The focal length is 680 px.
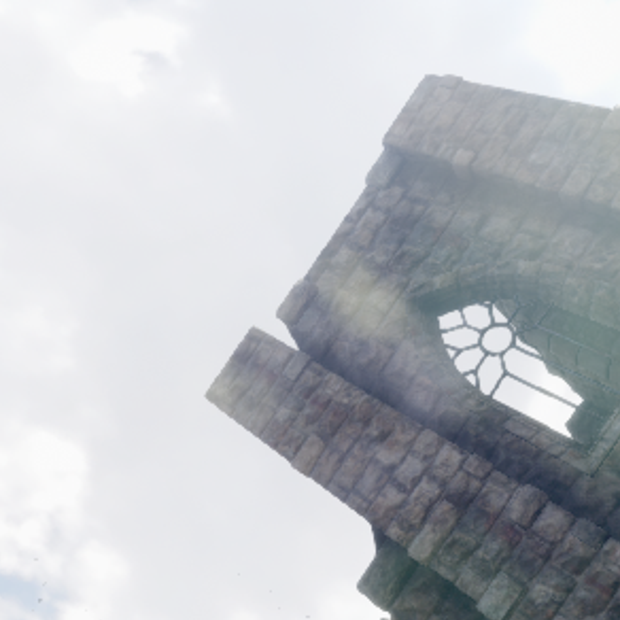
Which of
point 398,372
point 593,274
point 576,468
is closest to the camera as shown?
point 576,468

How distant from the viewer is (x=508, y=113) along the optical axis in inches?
381

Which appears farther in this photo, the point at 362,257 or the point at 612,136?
the point at 362,257

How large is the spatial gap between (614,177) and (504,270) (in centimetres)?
166

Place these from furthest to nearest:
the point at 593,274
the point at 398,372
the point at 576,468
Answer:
the point at 398,372 → the point at 593,274 → the point at 576,468

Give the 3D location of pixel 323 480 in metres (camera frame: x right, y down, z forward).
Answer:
(0.19, 2.17, 8.34)

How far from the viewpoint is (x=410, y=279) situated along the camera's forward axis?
954 cm

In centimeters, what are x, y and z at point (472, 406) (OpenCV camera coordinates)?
(200, 121, 821)

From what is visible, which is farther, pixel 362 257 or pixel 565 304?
pixel 362 257

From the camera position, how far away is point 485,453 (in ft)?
25.7

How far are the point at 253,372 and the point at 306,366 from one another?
90 cm

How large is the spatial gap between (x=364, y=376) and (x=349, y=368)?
282 millimetres

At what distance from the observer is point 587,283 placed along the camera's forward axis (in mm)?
8282

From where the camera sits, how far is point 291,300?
34.1 feet

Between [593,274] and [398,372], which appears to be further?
[398,372]

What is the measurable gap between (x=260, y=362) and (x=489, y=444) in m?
3.52

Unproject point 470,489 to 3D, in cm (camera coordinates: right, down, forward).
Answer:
(179, 201, 737)

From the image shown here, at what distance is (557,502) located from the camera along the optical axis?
7.18 meters

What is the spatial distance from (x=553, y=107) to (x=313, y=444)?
18.0 feet

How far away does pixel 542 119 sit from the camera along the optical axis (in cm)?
935

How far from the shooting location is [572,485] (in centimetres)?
719

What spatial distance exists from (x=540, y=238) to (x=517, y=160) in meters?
1.14

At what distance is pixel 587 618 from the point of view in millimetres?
6208
